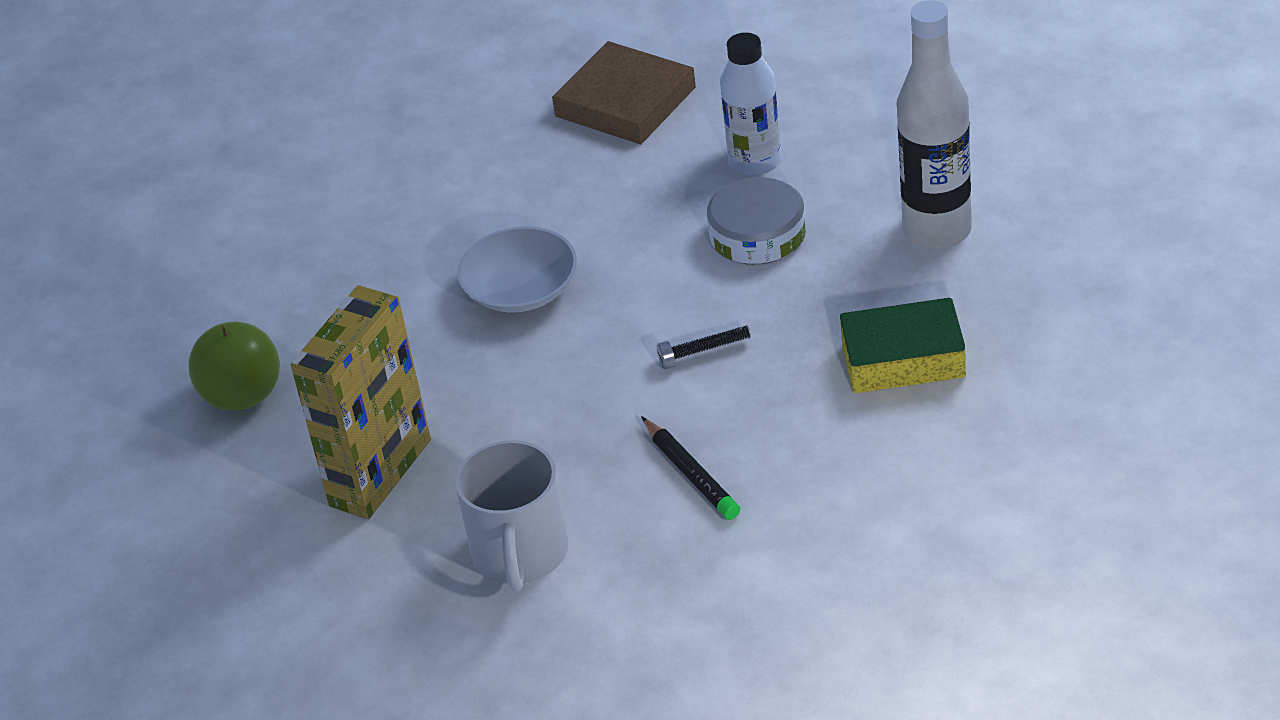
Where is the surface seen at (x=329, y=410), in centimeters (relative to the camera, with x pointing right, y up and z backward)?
(-24.0, -3.9, -202.5)

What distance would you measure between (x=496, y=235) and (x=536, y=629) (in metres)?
0.439

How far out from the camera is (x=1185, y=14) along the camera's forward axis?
247.0cm

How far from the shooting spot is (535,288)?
2279 mm

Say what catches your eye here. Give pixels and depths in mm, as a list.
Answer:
- can (756, 220): 2266 mm
- bottle (933, 137): 2183 mm

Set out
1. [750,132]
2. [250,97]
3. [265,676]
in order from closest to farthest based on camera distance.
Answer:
[265,676]
[750,132]
[250,97]

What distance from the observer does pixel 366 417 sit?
205.6cm

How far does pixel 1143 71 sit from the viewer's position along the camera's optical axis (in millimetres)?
2414

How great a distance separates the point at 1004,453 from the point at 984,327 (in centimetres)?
14.8

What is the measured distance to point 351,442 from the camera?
2046mm

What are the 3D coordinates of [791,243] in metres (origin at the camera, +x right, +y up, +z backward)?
(0.131, 0.101, -2.270)

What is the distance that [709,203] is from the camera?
2.294 m

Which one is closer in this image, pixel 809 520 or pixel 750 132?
pixel 809 520

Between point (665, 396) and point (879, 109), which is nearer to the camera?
point (665, 396)

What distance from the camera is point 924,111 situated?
217.0 centimetres

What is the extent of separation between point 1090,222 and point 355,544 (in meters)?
0.697

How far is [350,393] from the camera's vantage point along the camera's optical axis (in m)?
2.025

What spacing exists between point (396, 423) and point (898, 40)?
68.4cm
